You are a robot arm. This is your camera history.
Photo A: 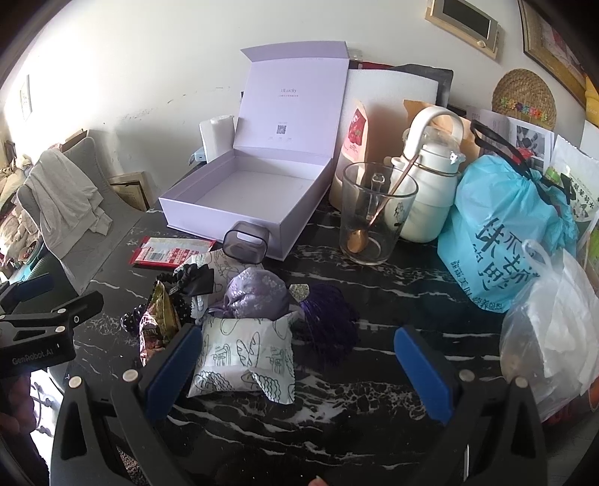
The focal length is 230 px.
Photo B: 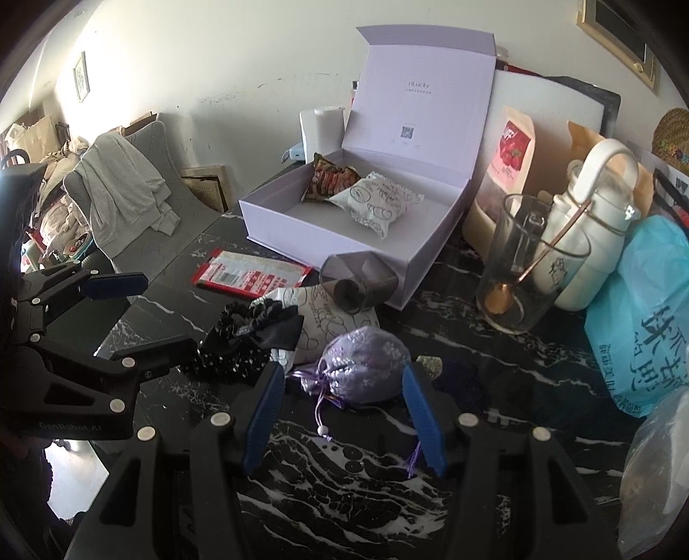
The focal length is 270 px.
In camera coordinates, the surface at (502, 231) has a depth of 0.176 meters.
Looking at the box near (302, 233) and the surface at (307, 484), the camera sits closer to the surface at (307, 484).
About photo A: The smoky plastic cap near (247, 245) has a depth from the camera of 0.240 meters.
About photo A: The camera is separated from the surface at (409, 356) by 0.087 meters.
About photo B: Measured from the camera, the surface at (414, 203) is 0.341 meters away.
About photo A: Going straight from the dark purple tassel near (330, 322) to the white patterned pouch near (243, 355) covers 0.085 meters.
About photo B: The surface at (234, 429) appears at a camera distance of 0.072 meters.
